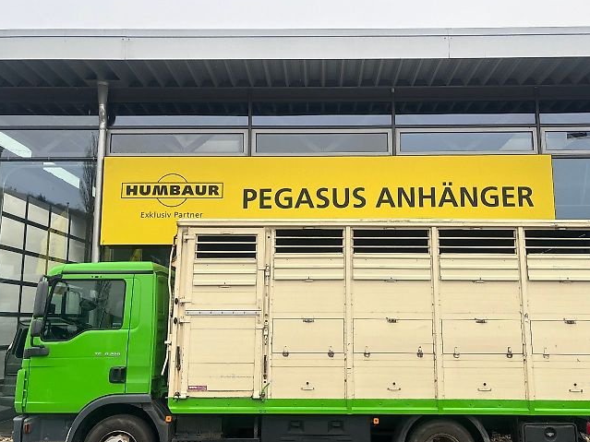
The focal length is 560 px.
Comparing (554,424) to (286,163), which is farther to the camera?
(286,163)

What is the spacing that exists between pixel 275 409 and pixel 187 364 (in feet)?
3.59

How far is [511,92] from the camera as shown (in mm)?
10064

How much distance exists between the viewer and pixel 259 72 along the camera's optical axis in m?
9.80

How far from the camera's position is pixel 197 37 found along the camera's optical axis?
9230 mm

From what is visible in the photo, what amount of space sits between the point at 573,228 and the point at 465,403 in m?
2.34

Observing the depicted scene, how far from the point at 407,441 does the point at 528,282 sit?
7.39 feet

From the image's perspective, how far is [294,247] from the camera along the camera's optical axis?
21.3ft

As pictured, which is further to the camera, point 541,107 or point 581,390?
point 541,107

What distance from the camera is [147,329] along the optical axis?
646cm

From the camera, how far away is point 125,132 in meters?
10.3

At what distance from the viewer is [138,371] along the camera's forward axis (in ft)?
20.8

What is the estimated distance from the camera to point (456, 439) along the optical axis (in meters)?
6.06

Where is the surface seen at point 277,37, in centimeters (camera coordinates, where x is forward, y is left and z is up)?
(919, 28, 296)

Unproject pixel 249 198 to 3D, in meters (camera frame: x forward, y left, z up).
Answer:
(9.70, 0.77, 0.38)

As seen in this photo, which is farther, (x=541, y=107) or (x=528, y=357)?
(x=541, y=107)

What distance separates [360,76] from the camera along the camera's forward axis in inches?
387

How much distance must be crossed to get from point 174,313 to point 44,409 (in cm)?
179

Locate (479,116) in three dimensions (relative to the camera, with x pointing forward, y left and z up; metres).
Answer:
(10.09, -3.34, 1.88)

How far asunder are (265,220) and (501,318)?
2.89 m

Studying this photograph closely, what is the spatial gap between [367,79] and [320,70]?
0.90 meters
